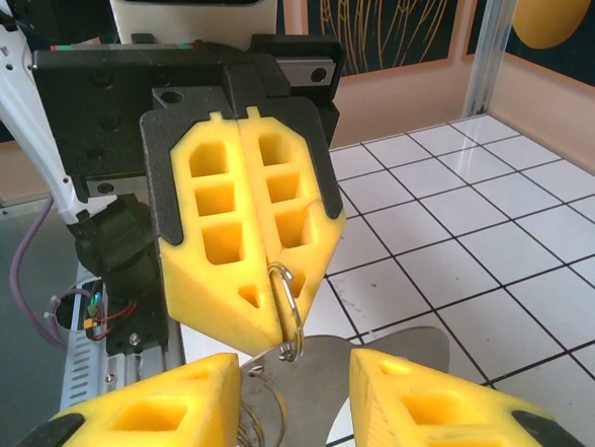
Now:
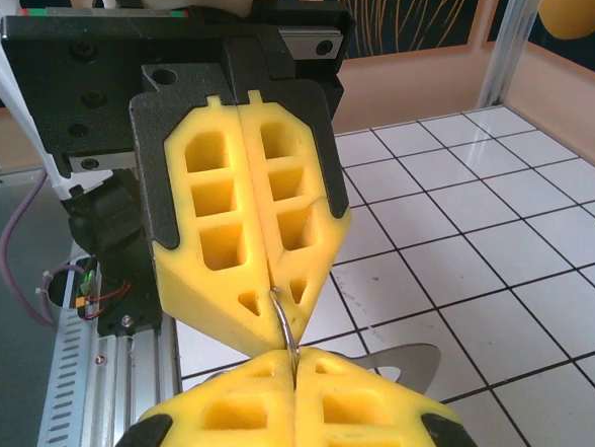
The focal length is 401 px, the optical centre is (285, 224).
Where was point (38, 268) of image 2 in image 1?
[45, 295]
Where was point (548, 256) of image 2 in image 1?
[539, 254]
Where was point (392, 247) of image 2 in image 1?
[387, 254]
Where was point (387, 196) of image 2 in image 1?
[380, 205]
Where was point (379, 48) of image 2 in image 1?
[364, 66]
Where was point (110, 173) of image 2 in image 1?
[115, 198]
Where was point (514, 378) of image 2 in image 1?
[513, 372]
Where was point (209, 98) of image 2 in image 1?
[212, 114]
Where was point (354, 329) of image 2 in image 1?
[355, 335]
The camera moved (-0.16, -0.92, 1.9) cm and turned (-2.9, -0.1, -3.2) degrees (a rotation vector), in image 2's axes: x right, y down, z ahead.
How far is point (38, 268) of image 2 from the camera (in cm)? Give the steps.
Match in image 1: (45, 295)
Lens distortion: small
Corrected for the turn = (45, 295) rotated by (2.9, 0.1, 3.2) degrees = (45, 261)
Shift in x = 45 - 38 = 7 px, too small to triangulate
Depth ≈ 53.7 cm
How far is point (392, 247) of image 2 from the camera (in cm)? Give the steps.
Match in image 1: (387, 254)
Lens distortion: small
Corrected for the turn = (387, 254) rotated by (2.9, 0.1, 3.2) degrees = (386, 239)
Shift in y = 239 - 247 = -8 px, too small to triangulate
Depth ≈ 54.3 cm
